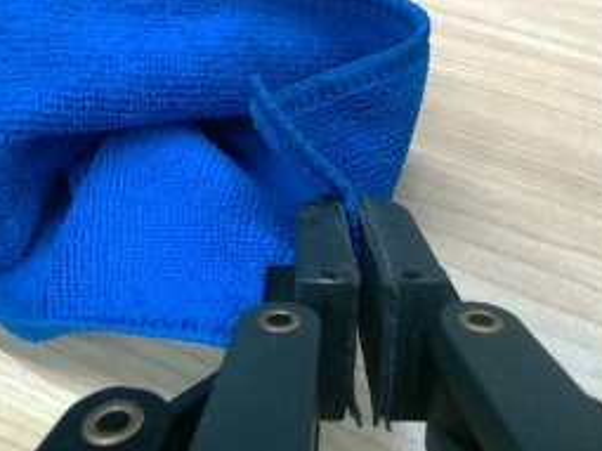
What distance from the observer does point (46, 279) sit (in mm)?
122

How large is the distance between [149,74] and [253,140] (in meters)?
0.03

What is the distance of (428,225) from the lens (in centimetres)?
15.2

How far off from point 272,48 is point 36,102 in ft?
0.18

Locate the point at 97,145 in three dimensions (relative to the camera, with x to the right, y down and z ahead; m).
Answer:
(-0.055, -0.022, 0.139)

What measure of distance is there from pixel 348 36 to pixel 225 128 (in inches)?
1.65

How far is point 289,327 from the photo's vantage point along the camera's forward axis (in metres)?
0.07

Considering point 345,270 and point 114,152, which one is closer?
point 345,270

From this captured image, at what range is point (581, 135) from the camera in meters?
0.16

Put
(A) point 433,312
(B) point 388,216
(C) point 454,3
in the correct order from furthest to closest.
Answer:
(C) point 454,3, (B) point 388,216, (A) point 433,312

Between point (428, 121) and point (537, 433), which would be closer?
point (537, 433)

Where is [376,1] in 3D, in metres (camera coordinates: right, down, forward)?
(0.018, -0.054, 0.120)

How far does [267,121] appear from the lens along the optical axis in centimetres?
9.9

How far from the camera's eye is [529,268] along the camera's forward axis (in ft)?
0.46

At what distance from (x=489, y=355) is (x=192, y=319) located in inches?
2.34

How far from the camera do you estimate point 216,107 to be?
129mm

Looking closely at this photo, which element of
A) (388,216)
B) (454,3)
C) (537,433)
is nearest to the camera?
(537,433)

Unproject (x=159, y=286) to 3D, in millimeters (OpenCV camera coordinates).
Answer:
(-30, 13, 109)

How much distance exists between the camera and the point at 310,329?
0.220ft

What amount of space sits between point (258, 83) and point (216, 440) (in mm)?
72

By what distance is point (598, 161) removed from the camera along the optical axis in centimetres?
15.7

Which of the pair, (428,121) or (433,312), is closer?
(433,312)

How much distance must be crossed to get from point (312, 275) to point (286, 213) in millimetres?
45
